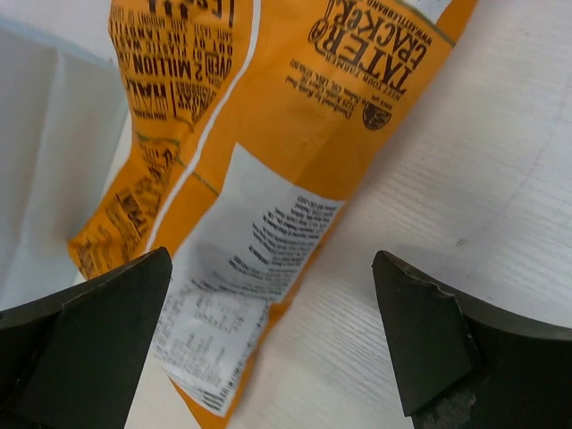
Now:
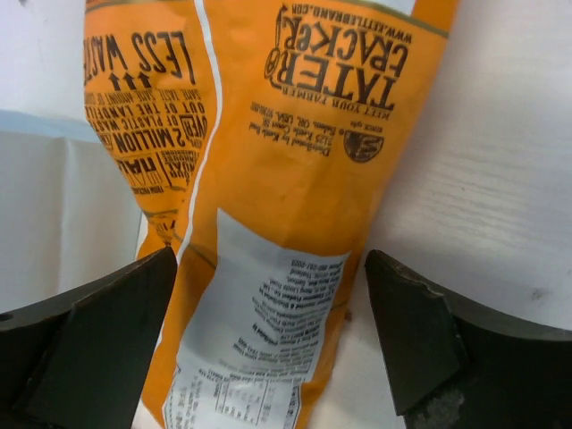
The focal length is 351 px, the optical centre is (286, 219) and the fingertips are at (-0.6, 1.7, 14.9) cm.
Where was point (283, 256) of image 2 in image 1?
[292, 192]
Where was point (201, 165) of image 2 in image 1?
[221, 102]
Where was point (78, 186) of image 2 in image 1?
[62, 100]
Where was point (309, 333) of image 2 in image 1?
[294, 261]
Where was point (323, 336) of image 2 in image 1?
[302, 268]
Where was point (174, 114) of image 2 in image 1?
[201, 50]
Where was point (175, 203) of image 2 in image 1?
[174, 132]
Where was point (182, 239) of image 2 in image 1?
[186, 166]
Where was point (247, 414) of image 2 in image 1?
[222, 322]
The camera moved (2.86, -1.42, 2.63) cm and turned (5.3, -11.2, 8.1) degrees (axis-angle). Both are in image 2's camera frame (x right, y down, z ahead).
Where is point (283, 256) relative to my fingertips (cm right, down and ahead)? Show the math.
Same point in image 1: (292, 192)
Lens distortion: small
Corrected for the turn = (292, 192) rotated by (-5.3, 11.2, -8.1) degrees = (360, 219)
Disparity in x = 360 − 283 = 77 px
Pixels from centre = 360 − 286 = 74 px
Depth = (focal length × move right − pixels from centre × move ahead) ÷ disparity = (351 × 2.86 − 74 × 2.63) ÷ 77 = (1003.86 − 194.62) ÷ 77 = 809.24 ÷ 77 = 10.5 cm
Right of the camera = (x − centre x) × depth ÷ focal length = (283 − 286) × 10.5 ÷ 351 = -0.1 cm
Down from the camera = (y − centre y) × depth ÷ focal length = (256 − 219) × 10.5 ÷ 351 = 1.1 cm
Offset = (right, down, depth) − fingertips = (-0.1, 1.1, 10.5) − (-0.6, 1.7, 14.9) = (0.5, -0.6, -4.4) cm
Between the fingers? no
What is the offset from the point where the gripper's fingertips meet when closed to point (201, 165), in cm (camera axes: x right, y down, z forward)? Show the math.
Same point in image 1: (221, 102)
Lens distortion: small
Corrected for the turn = (221, 102) rotated by (-5.3, 11.2, -8.1) degrees = (278, 144)
Disparity in x = 278 − 201 = 77 px
Pixels from centre = 278 − 286 = -8 px
Depth = (focal length × move right − pixels from centre × move ahead) ÷ disparity = (351 × 2.86 − (-8) × 2.63) ÷ 77 = (1003.86 − (-21.04)) ÷ 77 = 1024.9 ÷ 77 = 13.3 cm
Right of the camera = (x − centre x) × depth ÷ focal length = (201 − 286) × 13.3 ÷ 351 = -3.2 cm
Down from the camera = (y − centre y) × depth ÷ focal length = (165 − 219) × 13.3 ÷ 351 = -2.0 cm
Offset = (right, down, depth) − fingertips = (-3.2, -2.0, 13.3) − (-0.6, 1.7, 14.9) = (-2.6, -3.7, -1.6) cm
Between the fingers? no
